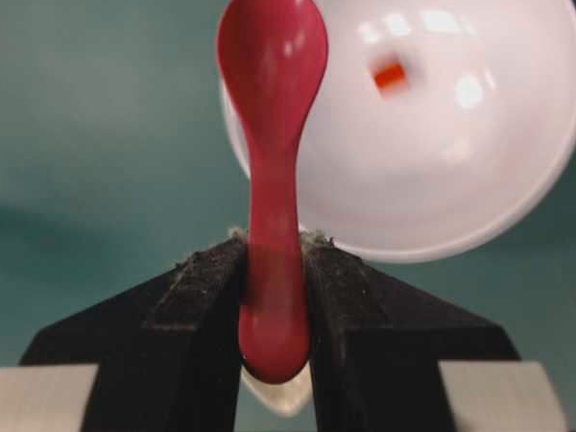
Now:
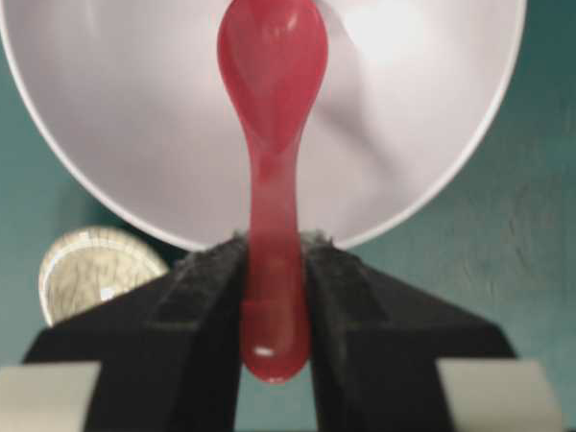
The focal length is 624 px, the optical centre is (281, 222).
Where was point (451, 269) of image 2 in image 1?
[572, 309]
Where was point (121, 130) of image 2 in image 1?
[304, 179]
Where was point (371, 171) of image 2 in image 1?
[490, 202]
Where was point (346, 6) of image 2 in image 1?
[469, 95]
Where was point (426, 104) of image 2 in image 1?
[532, 151]
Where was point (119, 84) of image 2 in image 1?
[304, 150]
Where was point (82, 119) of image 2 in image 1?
hidden
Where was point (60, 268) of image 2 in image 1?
hidden
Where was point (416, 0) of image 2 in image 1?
[521, 84]
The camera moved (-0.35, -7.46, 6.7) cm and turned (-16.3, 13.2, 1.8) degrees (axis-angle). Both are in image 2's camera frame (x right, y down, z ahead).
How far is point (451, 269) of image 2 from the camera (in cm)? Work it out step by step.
Match in image 1: (572, 309)
Lens distortion: small
With the camera's turn undone = (572, 309) rotated by (16.3, -13.2, -1.8) degrees = (411, 123)
Disparity in y = 123 - 269 = -146 px
Pixels from centre = 123 - 222 = -99 px
Depth = (focal length * move down - pixels from centre * move ahead) / disparity = (624 * (-7.46) - (-99) * 6.7) / (-146) = (-4655.04 - (-663.3)) / (-146) = -3991.74 / (-146) = 27.3 cm
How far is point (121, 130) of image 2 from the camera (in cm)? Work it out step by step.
Match in image 1: (304, 179)
Lens distortion: small
With the camera's turn undone = (304, 179) rotated by (16.3, -13.2, -1.8) degrees = (150, -10)
Disparity in y = -10 - 130 = -140 px
Pixels from centre = -10 - 222 = -232 px
Depth = (focal length * move down - pixels from centre * move ahead) / disparity = (624 * (-7.46) - (-232) * 6.7) / (-140) = (-4655.04 - (-1554.4)) / (-140) = -3100.64 / (-140) = 22.1 cm
